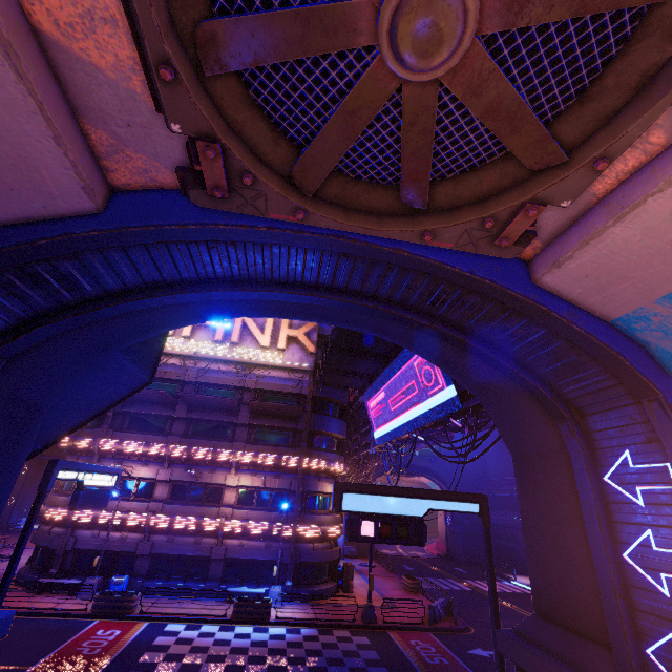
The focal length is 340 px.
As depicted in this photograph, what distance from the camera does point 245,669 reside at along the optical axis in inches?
571

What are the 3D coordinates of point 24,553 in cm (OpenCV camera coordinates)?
(-2843, 1990, 3069)

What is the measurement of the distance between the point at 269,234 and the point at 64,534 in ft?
93.9

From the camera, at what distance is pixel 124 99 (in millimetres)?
4684

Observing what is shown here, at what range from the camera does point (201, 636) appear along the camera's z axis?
17266mm

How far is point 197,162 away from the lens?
179 inches

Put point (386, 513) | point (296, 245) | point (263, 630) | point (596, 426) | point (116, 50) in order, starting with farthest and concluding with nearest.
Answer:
point (263, 630), point (386, 513), point (596, 426), point (296, 245), point (116, 50)

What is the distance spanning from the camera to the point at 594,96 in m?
3.98

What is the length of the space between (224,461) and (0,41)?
86.9 feet

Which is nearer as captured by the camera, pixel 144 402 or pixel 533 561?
pixel 533 561

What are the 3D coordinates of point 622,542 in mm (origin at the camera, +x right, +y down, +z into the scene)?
(5695, 4107, 6688)

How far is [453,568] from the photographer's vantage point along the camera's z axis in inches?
1638

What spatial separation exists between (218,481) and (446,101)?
27.8 metres

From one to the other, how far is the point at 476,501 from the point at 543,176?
10.5 metres

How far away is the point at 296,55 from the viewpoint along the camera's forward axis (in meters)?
3.65

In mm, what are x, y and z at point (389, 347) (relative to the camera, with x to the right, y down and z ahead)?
(3363, 699, 21312)

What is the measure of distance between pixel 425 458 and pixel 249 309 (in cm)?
4736

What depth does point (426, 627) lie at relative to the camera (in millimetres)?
20562

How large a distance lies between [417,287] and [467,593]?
113 ft

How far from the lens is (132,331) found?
9.38m

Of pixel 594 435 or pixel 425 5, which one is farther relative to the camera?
pixel 594 435

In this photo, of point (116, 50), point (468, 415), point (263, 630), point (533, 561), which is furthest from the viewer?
point (263, 630)

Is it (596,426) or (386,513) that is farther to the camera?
(386,513)
